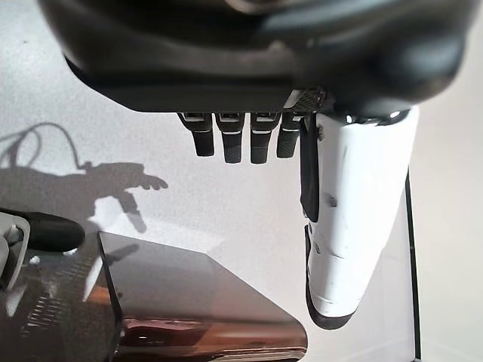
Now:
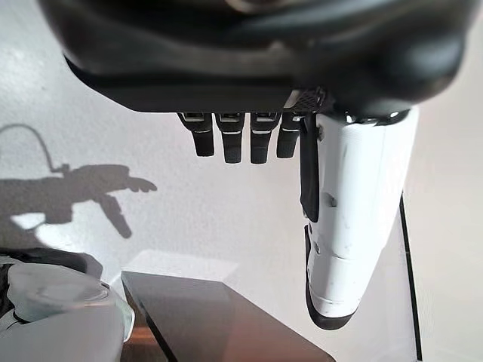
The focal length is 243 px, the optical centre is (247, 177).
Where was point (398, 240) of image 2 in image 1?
[401, 236]
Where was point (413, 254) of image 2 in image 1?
[418, 247]
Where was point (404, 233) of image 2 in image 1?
[409, 227]
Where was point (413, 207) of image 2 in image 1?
[420, 199]
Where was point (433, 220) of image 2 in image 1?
[440, 213]
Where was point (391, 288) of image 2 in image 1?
[392, 279]
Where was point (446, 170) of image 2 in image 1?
[456, 162]
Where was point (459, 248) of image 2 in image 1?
[466, 242]
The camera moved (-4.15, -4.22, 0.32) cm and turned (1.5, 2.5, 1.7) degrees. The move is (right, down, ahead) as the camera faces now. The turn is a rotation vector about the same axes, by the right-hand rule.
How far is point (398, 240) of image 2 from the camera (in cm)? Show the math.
In image 1: (401, 236)
Lens distortion: small
With the camera's turn undone = (401, 236) rotated by (-1.5, -2.5, -1.7) degrees = (389, 237)
Shift in x = 389 - 398 = -9 px, too small to triangulate
Depth ≈ 149.9 cm
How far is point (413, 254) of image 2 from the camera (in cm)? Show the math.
In image 1: (418, 247)
Lens distortion: small
With the camera's turn undone = (418, 247) rotated by (-1.5, -2.5, -1.7) degrees = (406, 247)
Shift in x = 406 - 413 = -7 px, too small to triangulate
Depth ≈ 145.7 cm
